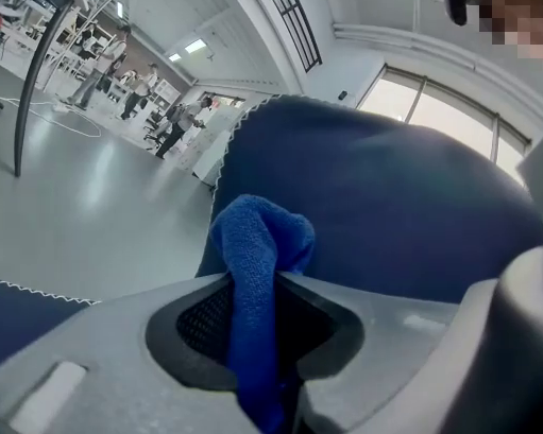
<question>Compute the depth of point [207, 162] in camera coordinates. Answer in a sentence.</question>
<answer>In this image, the depth of point [207, 162] is roughly 2.55 m.</answer>
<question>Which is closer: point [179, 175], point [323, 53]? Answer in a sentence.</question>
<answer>Comparing how far point [179, 175] and point [323, 53] are from the camera, the nearer is point [179, 175].</answer>
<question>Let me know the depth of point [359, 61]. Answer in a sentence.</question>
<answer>Point [359, 61] has a depth from the camera of 2.18 m.</answer>
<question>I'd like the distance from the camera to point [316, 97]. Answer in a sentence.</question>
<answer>The distance from the camera to point [316, 97] is 2.46 m.</answer>
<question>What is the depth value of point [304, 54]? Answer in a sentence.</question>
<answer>From the look of it, point [304, 54] is 2.23 m from the camera.</answer>
